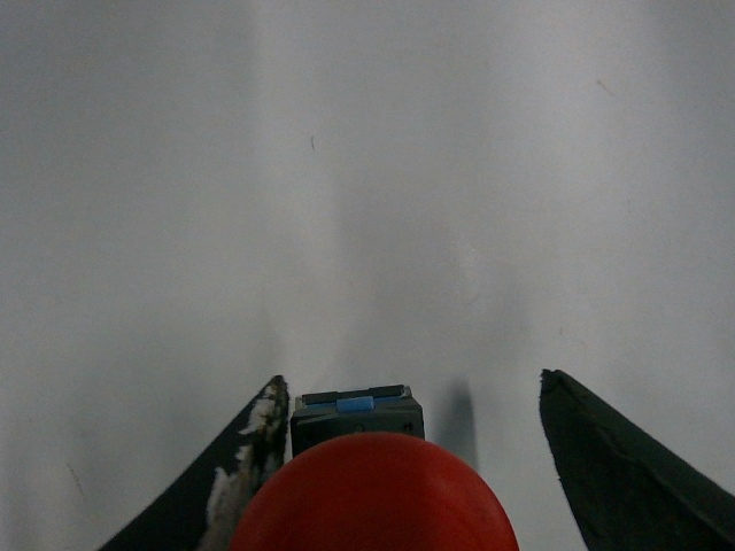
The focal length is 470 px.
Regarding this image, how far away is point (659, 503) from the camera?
0.218 ft

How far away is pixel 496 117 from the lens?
0.136m

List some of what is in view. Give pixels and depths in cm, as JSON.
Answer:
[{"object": "red button", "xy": [373, 497], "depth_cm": 6.4}]

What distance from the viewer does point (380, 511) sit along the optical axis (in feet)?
0.206

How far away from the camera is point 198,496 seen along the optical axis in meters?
0.065

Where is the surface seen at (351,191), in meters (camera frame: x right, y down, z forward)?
(-0.007, -0.026, 0.130)

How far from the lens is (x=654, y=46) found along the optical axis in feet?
0.468

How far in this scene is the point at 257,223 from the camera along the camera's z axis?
0.415ft

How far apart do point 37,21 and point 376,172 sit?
4.22 inches

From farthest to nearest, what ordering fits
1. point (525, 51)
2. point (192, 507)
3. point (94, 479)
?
point (525, 51)
point (94, 479)
point (192, 507)

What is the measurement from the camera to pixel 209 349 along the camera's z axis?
0.120 m

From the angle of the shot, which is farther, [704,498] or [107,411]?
[107,411]

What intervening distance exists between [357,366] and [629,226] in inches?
3.40

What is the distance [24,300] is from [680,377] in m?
0.175

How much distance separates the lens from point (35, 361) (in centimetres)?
11.9

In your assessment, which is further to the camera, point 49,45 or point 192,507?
point 49,45

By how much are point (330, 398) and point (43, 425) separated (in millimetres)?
73

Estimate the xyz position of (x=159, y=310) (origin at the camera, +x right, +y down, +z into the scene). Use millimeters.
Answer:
(-57, 7, 122)
